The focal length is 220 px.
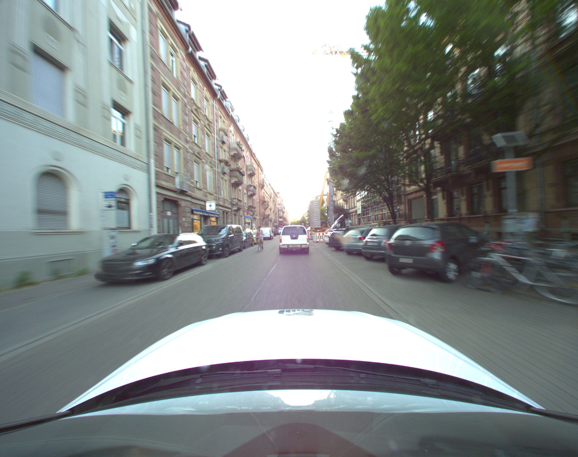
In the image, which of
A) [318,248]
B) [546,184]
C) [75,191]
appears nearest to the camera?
[75,191]

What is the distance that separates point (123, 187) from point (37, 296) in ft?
20.9

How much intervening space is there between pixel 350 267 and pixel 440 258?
314cm

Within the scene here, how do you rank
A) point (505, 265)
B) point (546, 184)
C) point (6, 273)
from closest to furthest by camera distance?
point (505, 265)
point (6, 273)
point (546, 184)

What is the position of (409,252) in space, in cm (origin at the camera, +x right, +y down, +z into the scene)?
(314, 68, 582)

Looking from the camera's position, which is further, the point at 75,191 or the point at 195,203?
the point at 195,203

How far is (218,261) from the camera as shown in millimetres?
10462

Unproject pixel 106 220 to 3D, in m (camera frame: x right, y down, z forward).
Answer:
(-7.77, -0.29, 8.99)

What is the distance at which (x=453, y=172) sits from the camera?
55.4 ft

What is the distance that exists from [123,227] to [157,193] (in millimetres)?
2736

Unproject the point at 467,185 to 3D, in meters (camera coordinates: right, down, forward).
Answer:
(12.05, -2.86, 14.89)

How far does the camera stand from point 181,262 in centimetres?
760

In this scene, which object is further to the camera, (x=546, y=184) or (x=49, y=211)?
(x=546, y=184)

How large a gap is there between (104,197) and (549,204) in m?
19.7

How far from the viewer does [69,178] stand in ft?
25.5

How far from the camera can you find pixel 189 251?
8.14 m

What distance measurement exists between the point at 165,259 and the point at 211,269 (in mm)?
1961

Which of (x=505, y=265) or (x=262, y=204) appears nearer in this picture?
(x=505, y=265)

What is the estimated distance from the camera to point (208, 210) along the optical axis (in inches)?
768

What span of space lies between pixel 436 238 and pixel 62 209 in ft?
39.5

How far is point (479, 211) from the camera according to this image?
48.9ft

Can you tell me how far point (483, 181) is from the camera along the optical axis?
13.6 metres

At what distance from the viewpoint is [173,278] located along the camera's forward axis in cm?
686
